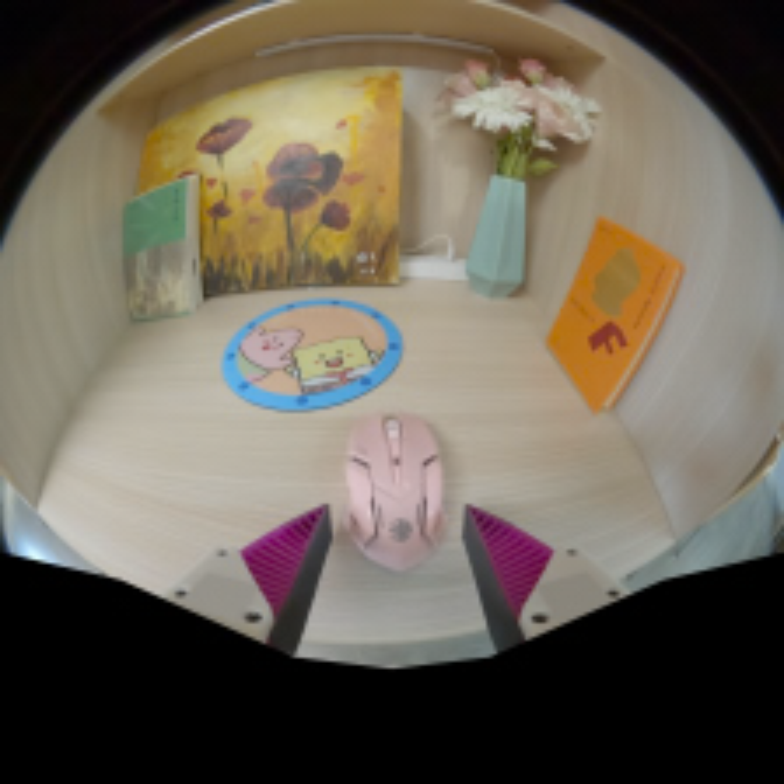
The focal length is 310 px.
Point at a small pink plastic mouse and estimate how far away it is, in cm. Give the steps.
Pixel: (393, 467)
Edge pixels: (351, 491), (439, 491)
Span in pixels = 439 − 351 = 88 px
True span ≈ 5.5 cm
Distance = focal length × true span ÷ span in pixels = 310 × 5.5 ÷ 88 = 19.4 cm
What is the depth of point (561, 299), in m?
0.39
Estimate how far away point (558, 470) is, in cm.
23.4
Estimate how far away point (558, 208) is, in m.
0.35
